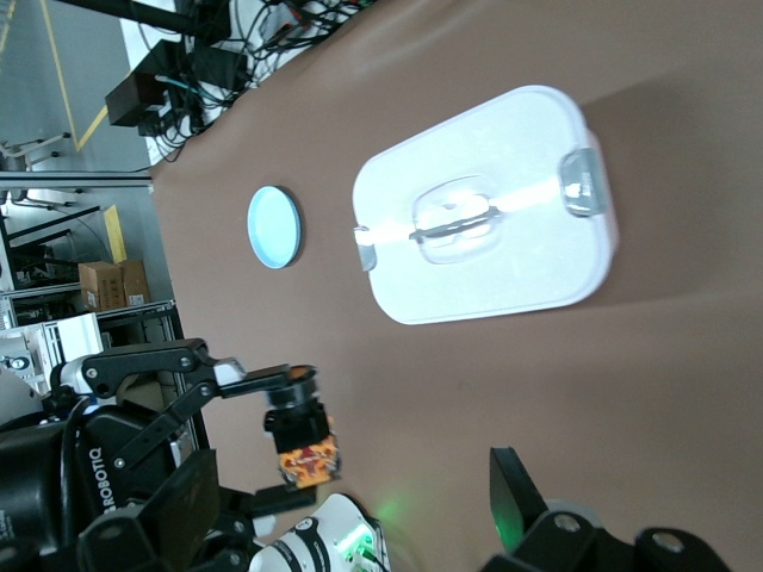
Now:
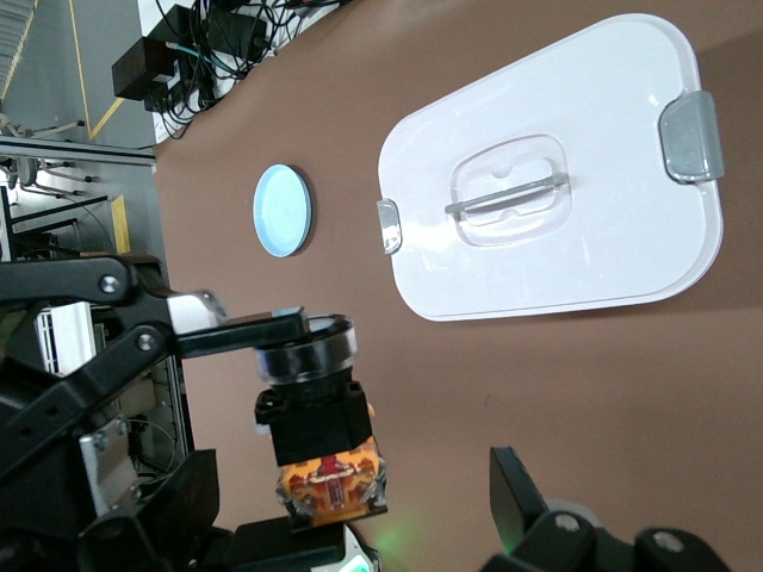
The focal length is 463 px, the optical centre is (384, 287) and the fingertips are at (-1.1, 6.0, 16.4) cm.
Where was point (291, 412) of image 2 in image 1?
[284, 424]
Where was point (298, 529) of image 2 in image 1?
[291, 489]
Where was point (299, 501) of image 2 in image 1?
[290, 474]
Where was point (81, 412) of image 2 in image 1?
[172, 430]
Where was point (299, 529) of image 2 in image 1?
[291, 489]
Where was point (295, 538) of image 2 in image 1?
[288, 494]
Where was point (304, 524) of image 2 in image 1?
[293, 486]
